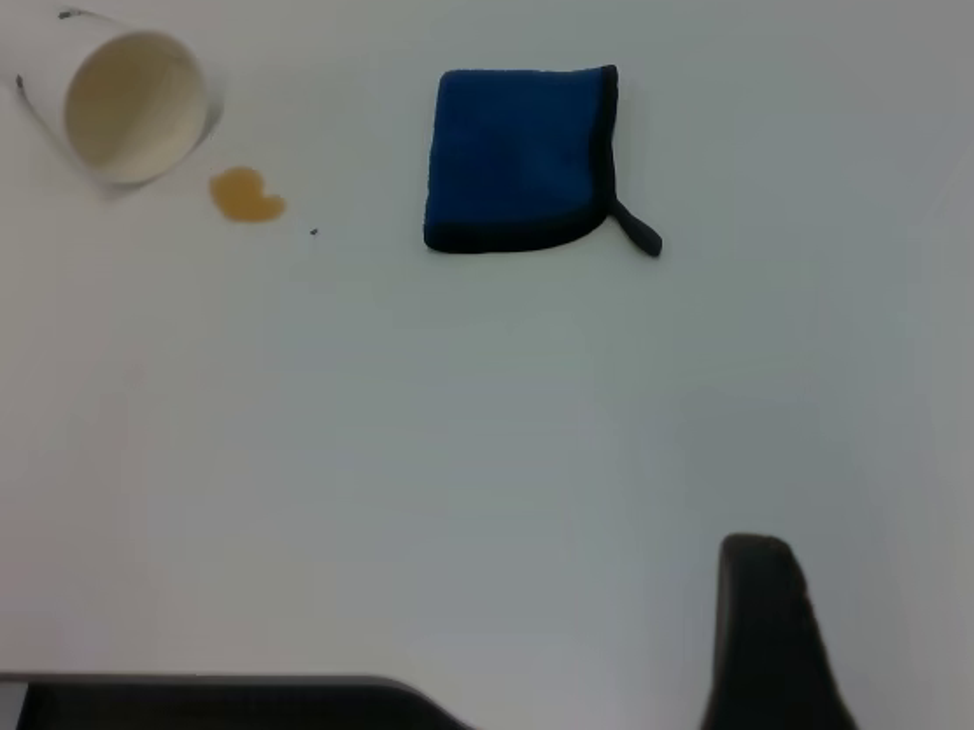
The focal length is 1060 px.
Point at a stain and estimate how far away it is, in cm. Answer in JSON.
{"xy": [246, 198], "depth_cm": 61.7}
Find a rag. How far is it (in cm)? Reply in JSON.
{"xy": [519, 158], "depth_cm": 60.2}
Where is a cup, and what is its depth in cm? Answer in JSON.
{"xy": [125, 104], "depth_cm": 62.3}
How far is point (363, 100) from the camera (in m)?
0.652
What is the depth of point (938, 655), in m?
0.458
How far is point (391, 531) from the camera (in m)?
0.505
